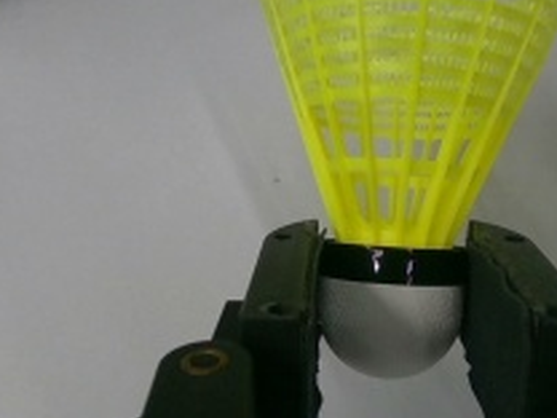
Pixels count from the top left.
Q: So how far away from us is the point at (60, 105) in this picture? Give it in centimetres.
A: 20.1 centimetres
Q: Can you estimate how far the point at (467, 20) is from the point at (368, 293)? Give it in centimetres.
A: 3.9 centimetres
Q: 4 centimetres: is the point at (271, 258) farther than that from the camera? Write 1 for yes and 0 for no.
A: 1
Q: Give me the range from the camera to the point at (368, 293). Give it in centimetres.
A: 8.2 centimetres
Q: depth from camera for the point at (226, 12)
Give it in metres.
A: 0.195 metres
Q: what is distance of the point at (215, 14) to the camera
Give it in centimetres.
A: 19.6 centimetres
